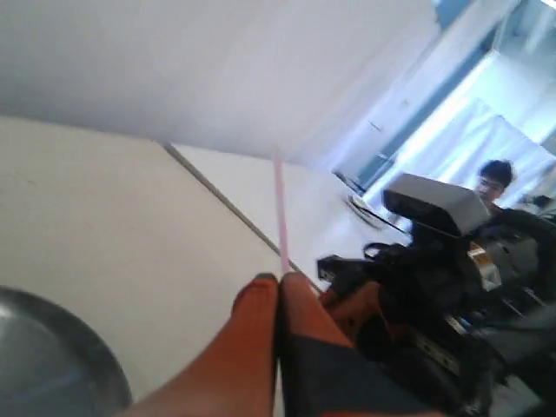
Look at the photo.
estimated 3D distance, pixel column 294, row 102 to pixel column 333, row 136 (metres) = 0.5
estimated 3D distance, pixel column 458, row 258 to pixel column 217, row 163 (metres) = 0.9
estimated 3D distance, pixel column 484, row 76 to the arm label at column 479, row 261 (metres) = 3.8
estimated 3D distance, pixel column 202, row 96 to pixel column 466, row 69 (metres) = 3.2
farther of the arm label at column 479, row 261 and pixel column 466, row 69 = pixel column 466, row 69
